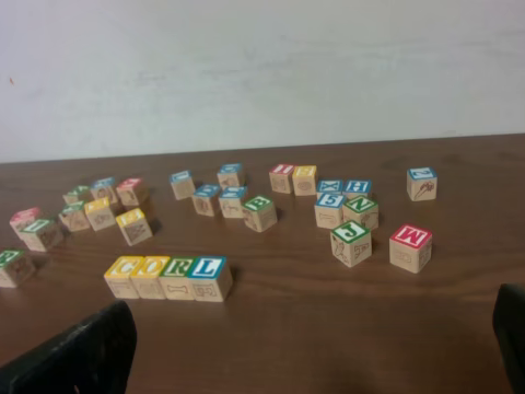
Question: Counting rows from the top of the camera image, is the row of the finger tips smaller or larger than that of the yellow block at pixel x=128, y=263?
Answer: larger

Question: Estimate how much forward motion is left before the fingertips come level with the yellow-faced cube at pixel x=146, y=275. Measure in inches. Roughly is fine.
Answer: around 8 inches

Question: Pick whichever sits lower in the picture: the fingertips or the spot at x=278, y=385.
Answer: the spot at x=278, y=385

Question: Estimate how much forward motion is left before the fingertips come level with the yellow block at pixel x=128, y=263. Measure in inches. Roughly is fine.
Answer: around 9 inches

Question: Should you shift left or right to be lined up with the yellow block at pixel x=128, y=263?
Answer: left

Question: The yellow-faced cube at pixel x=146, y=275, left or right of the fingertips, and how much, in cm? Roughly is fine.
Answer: 15 centimeters to the left

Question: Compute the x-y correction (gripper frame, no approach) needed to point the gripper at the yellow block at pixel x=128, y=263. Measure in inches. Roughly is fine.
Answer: 7 inches to the left, 6 inches down

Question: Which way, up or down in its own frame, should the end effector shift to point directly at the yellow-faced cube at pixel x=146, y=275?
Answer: down

